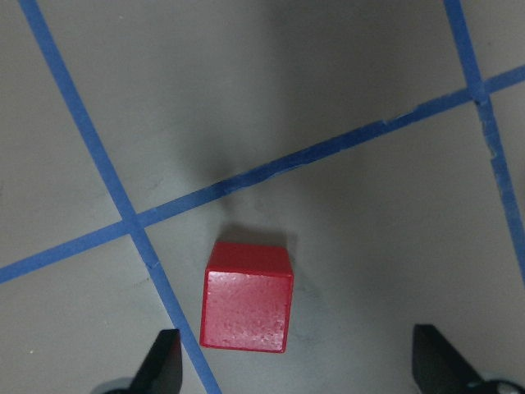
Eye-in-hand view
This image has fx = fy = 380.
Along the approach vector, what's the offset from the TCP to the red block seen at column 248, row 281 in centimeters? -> 4.9
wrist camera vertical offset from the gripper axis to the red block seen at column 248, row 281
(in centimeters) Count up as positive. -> +0.7
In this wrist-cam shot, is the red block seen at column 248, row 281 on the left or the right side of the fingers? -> left
